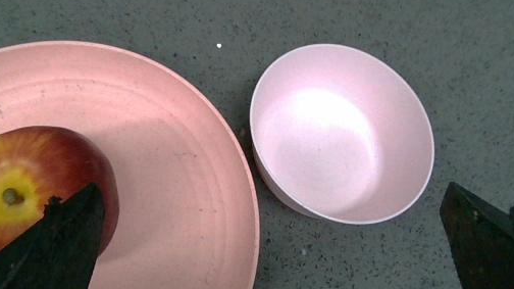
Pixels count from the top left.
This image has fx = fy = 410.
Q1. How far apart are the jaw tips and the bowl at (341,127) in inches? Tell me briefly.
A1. Distance is 8.2 inches.

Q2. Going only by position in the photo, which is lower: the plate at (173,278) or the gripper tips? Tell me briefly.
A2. The plate at (173,278) is lower in the photo.

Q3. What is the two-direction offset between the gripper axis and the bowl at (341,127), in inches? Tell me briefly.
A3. Move the gripper 2.8 inches right and 3.3 inches down.

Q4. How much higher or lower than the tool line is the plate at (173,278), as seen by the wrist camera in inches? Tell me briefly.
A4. Shift 5.0 inches down to line up.

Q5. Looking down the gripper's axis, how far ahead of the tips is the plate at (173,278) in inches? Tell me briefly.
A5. I'd say 3.1 inches.

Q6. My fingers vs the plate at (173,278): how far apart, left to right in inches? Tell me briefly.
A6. Best guess: 1.7 inches left.

